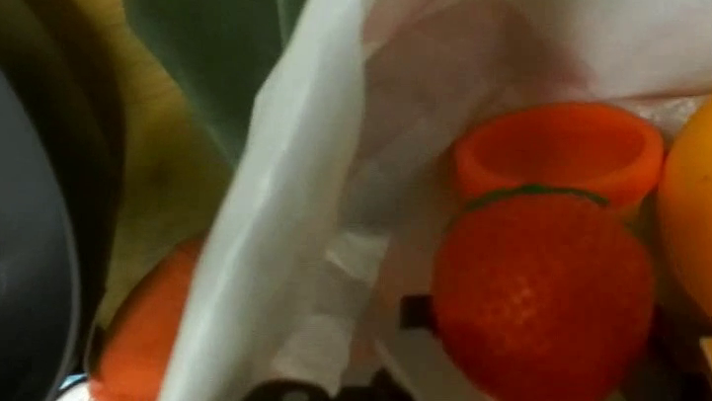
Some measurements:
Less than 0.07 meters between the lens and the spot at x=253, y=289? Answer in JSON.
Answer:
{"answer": false}
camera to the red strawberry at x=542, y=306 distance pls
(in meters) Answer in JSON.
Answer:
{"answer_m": 0.125}
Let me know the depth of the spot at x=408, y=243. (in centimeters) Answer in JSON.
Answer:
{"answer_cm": 18.7}
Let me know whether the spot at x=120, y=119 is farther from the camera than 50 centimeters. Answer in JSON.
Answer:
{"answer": false}
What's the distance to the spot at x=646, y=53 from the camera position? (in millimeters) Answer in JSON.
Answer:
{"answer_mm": 180}
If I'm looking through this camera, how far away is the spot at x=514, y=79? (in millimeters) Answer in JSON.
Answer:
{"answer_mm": 192}
